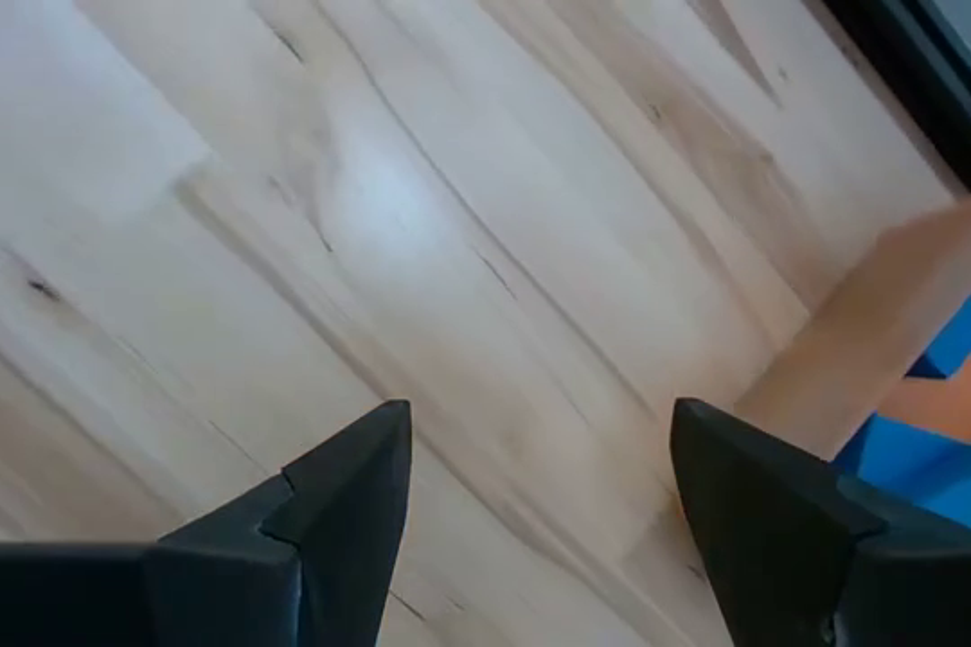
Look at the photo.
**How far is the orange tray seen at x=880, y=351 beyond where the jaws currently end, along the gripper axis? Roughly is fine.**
85 mm.

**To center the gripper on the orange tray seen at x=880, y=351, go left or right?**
Right.

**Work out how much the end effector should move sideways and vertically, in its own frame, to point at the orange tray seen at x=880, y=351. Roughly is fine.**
Right 124 mm and down 21 mm.

